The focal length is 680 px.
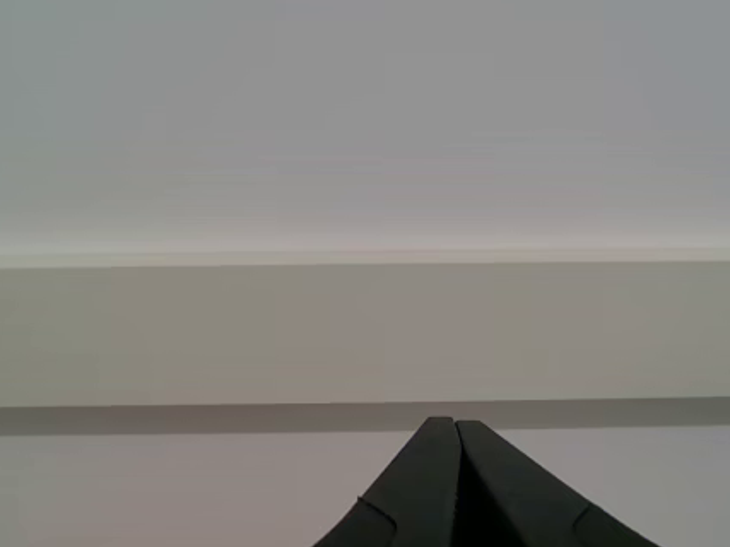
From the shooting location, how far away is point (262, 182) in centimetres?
31.1

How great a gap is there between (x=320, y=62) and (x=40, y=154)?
131mm

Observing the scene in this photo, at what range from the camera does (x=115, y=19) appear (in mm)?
294

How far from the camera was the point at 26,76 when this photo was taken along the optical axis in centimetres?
29.9

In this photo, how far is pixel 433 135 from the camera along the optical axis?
0.996ft

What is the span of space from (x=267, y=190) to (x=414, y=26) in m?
0.096

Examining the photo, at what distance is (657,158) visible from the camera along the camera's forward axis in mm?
279

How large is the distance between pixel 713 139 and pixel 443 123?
0.111 m

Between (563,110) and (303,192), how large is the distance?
0.120 m

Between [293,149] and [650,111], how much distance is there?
0.154 metres

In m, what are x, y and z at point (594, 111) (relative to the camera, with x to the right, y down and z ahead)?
(0.098, -0.069, 0.292)

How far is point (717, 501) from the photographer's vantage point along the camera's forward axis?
0.246 m

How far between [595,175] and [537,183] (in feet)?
0.081

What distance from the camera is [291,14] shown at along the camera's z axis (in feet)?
0.966

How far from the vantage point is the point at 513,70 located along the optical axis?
297mm

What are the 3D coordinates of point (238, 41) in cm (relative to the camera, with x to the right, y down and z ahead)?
(-5.4, -9.9, 29.7)

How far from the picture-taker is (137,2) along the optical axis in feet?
0.958

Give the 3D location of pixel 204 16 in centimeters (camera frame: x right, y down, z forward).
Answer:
(-6.8, -10.8, 29.4)
